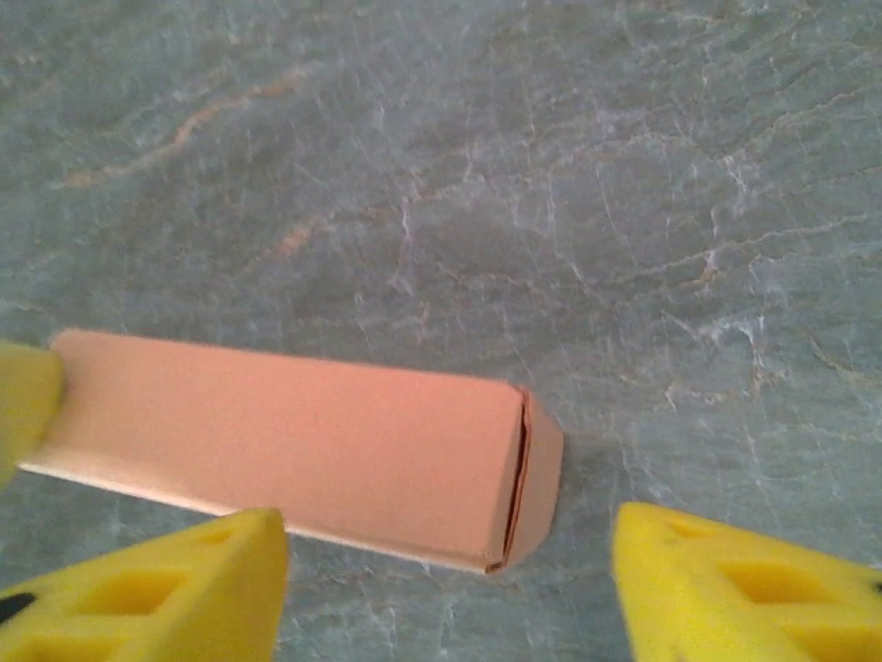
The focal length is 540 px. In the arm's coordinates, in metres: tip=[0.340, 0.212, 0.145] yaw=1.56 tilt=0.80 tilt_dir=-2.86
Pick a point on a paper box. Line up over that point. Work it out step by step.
Paper box: pixel (291, 442)
Where the gripper would land: (476, 523)
Error right in the image ≈ -0.047 m
Error up in the image ≈ 0.018 m
Image right, in the arm's axes = (cos(yaw), sin(yaw)) = (cos(1.56), sin(1.56)) = (0.011, 1.000)
Image up, in the arm's axes = (-sin(yaw), cos(yaw)) = (-1.000, 0.011)
Move = error right × image right + error up × image up = -0.047 × (0.011, 1.000) + 0.018 × (-1.000, 0.011) = (-0.019, -0.047) m
New position = tip + move = (0.340, 0.212) + (-0.019, -0.047) = (0.321, 0.165) m
Distance to move = √((-0.019)² + (-0.047)²) = 0.051 m
Already lined up (within 0.02 m)? 0.051 ≥ 0.02, so no
